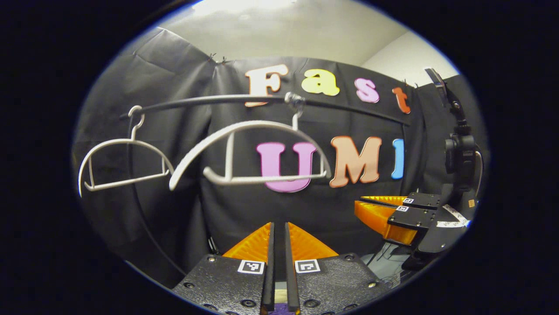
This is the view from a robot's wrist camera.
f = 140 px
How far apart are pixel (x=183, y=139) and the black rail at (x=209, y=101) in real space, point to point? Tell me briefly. Just about 0.450 m.
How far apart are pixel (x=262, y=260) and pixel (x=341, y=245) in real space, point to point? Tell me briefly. Just about 0.783 m.
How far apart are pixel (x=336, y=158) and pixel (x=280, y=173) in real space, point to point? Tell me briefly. Just about 0.296 m.
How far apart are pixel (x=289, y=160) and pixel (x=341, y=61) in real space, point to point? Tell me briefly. Just about 1.079 m.
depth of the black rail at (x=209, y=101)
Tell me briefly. It's about 0.223 m away.
